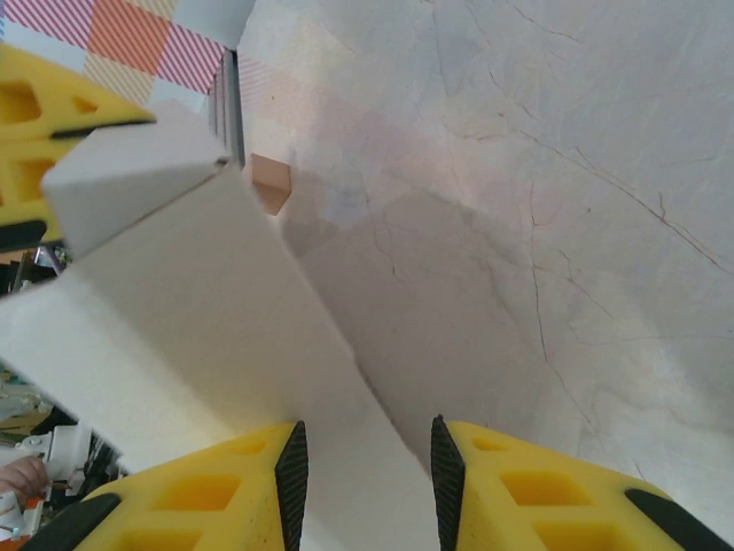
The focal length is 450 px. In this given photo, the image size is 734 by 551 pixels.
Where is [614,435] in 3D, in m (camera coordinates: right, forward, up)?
(0.067, 0.118, -0.042)

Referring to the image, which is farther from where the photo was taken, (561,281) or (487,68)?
(487,68)

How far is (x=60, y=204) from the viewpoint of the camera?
0.071 m

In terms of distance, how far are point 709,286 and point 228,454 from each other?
0.113m

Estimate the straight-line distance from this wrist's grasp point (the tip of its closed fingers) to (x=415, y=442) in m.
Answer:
0.095

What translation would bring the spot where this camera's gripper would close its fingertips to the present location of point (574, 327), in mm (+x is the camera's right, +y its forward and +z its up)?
(62, 40, 20)

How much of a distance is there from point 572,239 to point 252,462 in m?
0.114

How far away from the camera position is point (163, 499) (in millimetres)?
63

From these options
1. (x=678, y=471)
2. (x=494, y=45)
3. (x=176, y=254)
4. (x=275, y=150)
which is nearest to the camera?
(x=176, y=254)

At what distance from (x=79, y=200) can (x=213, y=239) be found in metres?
0.021

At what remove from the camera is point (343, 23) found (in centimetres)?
31.0

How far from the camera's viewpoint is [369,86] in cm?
26.3

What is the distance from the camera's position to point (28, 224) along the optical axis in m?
0.115

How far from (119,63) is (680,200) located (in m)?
0.712

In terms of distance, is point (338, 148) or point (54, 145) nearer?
point (54, 145)

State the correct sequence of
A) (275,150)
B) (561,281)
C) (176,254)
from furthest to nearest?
(275,150) > (561,281) > (176,254)

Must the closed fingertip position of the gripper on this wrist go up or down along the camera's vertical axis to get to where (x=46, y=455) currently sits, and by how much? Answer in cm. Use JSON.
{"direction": "down", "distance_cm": 32.5}

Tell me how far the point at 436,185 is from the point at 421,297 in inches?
1.96

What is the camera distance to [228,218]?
7.8 cm

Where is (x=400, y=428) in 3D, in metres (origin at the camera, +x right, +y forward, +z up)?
(0.016, 0.189, -0.064)

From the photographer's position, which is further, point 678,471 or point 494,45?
point 494,45

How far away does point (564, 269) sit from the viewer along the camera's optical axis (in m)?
0.139

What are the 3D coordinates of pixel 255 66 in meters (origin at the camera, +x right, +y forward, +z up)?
(-0.115, 0.485, 0.228)

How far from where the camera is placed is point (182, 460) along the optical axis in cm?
7.2

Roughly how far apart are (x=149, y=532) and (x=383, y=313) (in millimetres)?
162

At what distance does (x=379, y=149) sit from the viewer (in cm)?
24.2

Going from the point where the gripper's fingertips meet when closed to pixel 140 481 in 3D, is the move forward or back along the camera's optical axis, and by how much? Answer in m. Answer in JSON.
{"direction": "back", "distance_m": 0.027}
